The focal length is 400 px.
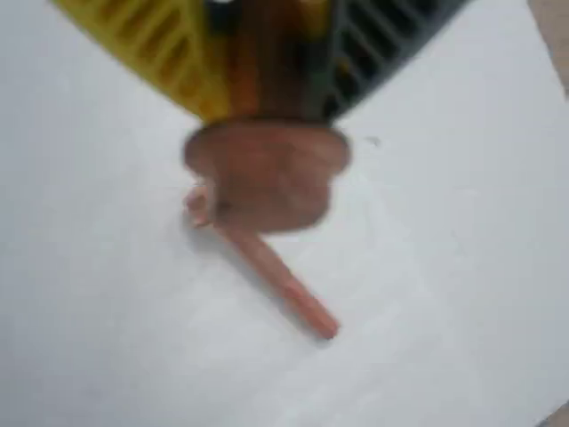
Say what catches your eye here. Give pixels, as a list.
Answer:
- copper bolt [268,178]

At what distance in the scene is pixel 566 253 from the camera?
23.1cm

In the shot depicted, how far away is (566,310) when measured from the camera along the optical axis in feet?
0.75
